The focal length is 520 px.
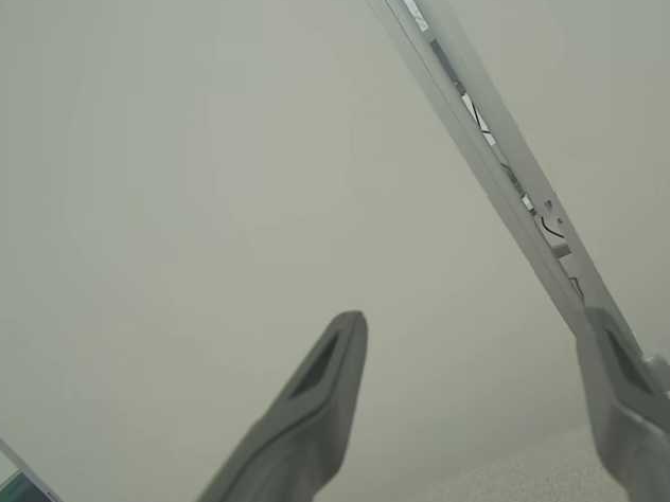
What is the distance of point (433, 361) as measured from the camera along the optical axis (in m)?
0.73

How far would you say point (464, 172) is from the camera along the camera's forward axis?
2.088 feet

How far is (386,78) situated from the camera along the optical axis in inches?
25.14

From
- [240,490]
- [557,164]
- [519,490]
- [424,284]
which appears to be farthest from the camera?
[424,284]

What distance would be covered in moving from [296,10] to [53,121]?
0.38 meters

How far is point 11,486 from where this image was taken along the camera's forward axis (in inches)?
66.72

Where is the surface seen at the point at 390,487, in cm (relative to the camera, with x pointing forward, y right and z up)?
(81.3, 8.4, -37.3)

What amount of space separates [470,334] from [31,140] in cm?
65.2

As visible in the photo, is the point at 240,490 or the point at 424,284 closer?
the point at 240,490

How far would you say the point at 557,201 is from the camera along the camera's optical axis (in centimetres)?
61.0

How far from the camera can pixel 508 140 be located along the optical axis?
61.1 centimetres

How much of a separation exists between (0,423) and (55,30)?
67.2 centimetres

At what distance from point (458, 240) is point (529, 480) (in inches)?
13.24

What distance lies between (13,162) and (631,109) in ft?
2.71

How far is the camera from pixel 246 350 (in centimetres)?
82.3

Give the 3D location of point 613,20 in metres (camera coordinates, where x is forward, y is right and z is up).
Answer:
(0.527, 0.296, 0.253)

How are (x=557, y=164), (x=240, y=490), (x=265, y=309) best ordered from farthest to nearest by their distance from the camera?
(x=265, y=309), (x=557, y=164), (x=240, y=490)

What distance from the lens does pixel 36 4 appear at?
76.4 cm

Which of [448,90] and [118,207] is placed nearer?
[448,90]

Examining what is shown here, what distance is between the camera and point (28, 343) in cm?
95.3

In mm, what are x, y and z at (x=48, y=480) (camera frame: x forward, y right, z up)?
(1044, -498, -410)

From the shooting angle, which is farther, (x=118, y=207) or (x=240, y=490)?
(x=118, y=207)

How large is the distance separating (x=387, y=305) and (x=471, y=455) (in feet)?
0.87
